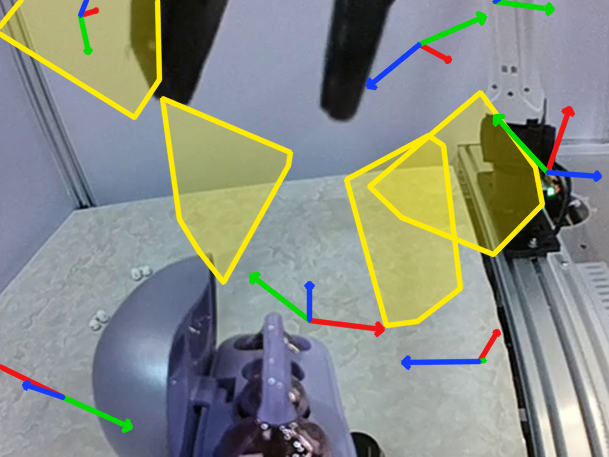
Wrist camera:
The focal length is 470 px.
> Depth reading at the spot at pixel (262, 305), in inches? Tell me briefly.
Approximately 20.2 in.
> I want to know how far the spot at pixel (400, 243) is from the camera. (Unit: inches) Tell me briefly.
22.3 in.
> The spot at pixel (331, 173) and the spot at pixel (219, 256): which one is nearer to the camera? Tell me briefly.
The spot at pixel (219, 256) is the nearer one.
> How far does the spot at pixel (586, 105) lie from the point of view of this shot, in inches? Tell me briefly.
Roughly 26.6 in from the viewpoint.
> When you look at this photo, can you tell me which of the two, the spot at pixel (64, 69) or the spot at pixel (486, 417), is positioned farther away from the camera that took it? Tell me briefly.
the spot at pixel (64, 69)
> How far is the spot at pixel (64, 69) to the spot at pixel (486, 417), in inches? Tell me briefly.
33.9 in
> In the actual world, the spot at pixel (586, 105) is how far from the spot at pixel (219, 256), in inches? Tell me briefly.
It's about 25.0 in.
